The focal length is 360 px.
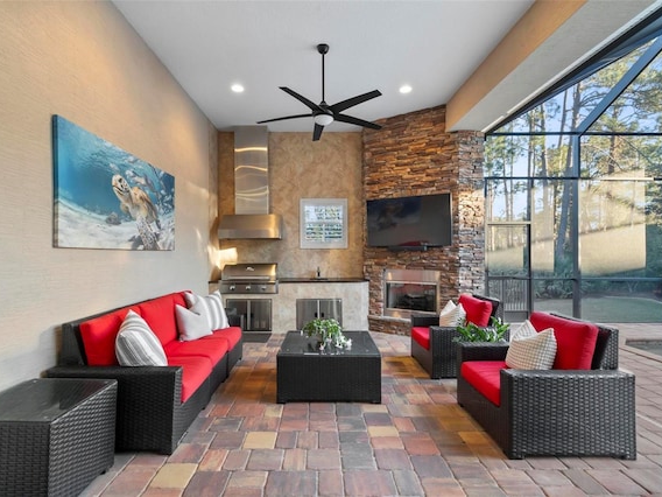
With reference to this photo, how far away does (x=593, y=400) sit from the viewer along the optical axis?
2.22 m

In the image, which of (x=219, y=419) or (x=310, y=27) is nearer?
(x=219, y=419)

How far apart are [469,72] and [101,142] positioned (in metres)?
4.11

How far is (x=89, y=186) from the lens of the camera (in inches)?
107

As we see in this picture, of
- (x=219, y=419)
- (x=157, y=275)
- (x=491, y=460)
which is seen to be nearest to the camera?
(x=491, y=460)

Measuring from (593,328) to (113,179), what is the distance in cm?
384

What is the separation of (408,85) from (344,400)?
3.96 m

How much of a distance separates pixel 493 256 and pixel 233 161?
15.9 ft

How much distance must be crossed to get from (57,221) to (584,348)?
11.9 ft

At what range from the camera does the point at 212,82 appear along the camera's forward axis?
181 inches

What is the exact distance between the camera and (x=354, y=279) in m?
6.20

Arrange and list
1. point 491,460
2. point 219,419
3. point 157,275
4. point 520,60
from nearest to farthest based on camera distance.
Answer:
point 491,460, point 219,419, point 520,60, point 157,275

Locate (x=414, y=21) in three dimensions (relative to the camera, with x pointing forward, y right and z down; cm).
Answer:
(337, 79, -215)

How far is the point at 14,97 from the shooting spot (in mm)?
2090

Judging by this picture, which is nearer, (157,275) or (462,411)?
(462,411)

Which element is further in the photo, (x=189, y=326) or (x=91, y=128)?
(x=189, y=326)

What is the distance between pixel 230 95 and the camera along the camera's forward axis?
4965 mm

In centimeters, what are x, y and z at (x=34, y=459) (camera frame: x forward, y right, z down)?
(164, -138, 98)

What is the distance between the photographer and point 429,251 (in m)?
5.65

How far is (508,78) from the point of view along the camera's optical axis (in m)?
3.72

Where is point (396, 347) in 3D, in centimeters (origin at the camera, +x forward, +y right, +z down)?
(503, 93, 139)

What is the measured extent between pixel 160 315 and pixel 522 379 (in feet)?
9.97

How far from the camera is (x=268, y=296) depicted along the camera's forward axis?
5.88 meters
